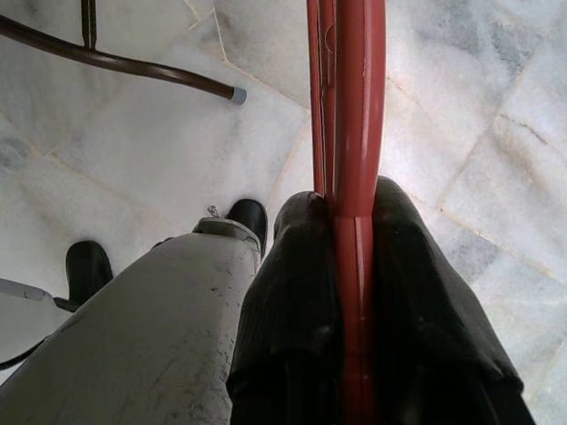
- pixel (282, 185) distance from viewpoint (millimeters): 619
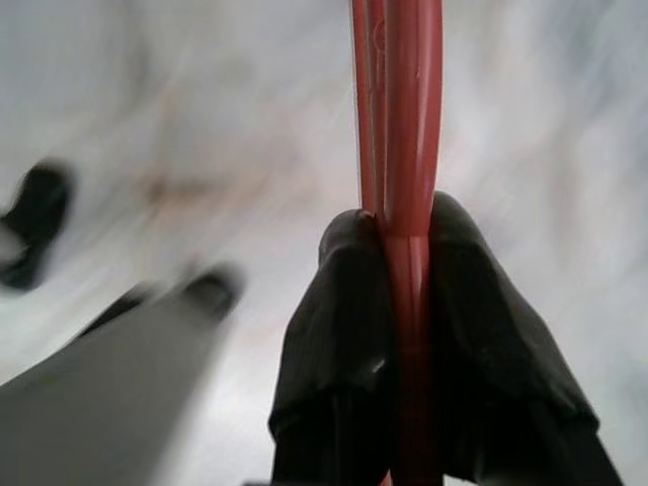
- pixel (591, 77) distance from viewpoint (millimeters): 884
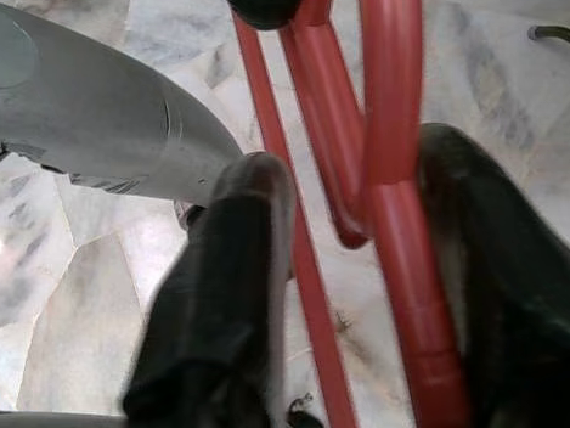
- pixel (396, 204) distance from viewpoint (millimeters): 74
